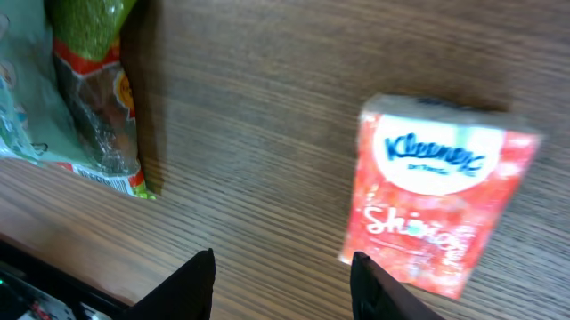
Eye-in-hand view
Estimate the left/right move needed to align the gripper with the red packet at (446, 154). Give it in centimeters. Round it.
5 right
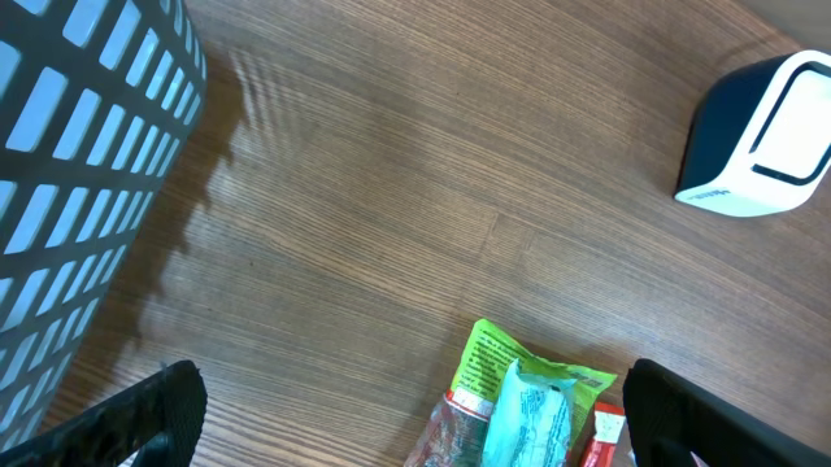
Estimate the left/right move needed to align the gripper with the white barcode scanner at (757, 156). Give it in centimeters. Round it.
26 right
